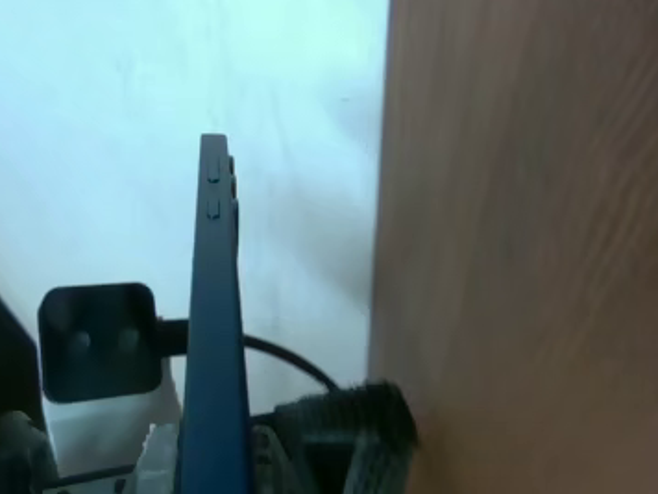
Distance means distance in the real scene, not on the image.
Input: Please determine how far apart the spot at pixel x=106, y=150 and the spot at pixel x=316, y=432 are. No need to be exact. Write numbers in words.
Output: thirty-three centimetres
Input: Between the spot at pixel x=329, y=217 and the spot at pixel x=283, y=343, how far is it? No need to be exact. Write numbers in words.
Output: twenty-three centimetres
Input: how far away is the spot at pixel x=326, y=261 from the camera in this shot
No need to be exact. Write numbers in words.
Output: sixty-eight centimetres
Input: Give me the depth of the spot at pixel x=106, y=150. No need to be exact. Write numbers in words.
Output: forty-five centimetres
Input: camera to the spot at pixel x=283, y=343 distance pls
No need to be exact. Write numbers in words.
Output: seventy-eight centimetres
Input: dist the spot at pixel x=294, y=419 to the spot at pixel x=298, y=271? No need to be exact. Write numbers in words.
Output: forty-six centimetres
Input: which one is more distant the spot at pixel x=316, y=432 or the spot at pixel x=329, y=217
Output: the spot at pixel x=329, y=217
